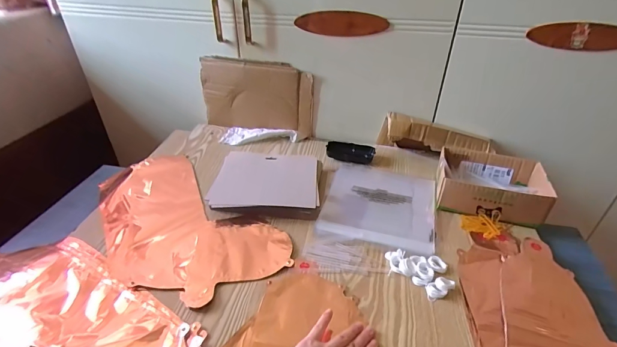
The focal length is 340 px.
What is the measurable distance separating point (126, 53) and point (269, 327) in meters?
1.111

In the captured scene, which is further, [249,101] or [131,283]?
[249,101]

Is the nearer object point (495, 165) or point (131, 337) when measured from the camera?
point (131, 337)

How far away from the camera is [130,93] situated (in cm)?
118.8

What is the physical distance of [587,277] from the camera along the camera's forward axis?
518 mm

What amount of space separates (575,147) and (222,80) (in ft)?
2.809

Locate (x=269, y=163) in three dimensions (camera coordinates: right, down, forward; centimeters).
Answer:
(-8.2, -2.1, 71.7)

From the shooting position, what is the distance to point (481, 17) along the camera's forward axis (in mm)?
1043

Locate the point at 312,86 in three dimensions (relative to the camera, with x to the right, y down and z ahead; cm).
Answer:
(0.9, -21.0, 80.9)

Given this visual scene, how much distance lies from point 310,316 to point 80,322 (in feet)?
0.994

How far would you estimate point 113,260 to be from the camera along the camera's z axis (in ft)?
1.772

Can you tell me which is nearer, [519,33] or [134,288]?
[134,288]

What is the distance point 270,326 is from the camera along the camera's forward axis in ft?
1.465

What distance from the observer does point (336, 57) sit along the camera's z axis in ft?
2.513

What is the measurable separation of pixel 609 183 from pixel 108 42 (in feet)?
4.772

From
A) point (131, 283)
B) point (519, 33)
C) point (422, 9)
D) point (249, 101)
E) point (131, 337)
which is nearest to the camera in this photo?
point (131, 337)

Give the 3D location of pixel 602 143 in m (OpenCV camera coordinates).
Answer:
(0.665, -0.069, 0.763)

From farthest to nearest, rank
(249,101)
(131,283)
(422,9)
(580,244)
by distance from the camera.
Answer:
(422,9), (249,101), (580,244), (131,283)

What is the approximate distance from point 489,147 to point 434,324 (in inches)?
18.65

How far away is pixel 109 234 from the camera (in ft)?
1.878

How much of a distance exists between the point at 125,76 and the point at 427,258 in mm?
1140

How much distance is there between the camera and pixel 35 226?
625 millimetres

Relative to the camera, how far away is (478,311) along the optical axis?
467 millimetres
